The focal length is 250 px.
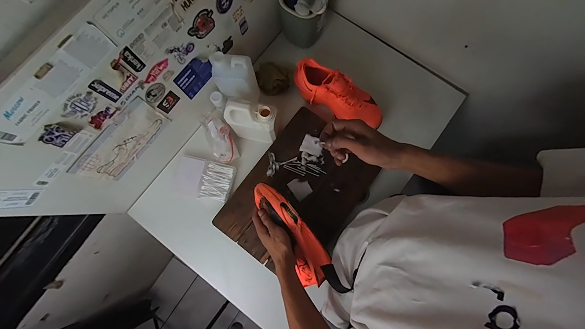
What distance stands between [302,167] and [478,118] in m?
0.587

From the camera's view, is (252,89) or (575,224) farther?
(252,89)

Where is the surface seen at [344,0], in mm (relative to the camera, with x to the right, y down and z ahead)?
(158, -497, 756)

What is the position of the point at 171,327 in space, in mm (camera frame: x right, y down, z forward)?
(-673, 908, 1387)

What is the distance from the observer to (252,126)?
63.0 centimetres

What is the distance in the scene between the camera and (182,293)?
1.298 m

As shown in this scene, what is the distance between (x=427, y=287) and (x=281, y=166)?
473 mm

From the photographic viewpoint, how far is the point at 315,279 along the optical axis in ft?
1.872

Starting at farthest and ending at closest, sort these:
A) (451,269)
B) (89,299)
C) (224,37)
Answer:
(89,299) → (224,37) → (451,269)

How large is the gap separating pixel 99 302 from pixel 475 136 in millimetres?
1491

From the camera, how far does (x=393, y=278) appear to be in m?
0.316

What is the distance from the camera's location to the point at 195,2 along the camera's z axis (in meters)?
0.472

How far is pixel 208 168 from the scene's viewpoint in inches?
27.87

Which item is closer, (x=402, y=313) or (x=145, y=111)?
(x=402, y=313)

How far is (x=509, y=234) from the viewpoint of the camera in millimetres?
226

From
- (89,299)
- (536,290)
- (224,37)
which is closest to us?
(536,290)

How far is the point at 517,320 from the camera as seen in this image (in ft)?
0.596

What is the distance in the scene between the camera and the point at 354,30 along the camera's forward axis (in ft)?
2.698

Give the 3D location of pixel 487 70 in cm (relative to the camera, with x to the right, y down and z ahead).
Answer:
(53.1, -25.7, 67.8)

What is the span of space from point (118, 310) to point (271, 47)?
1.423 meters

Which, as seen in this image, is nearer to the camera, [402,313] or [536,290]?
[536,290]

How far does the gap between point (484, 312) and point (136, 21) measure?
57.5 cm

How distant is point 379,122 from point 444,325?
558 mm
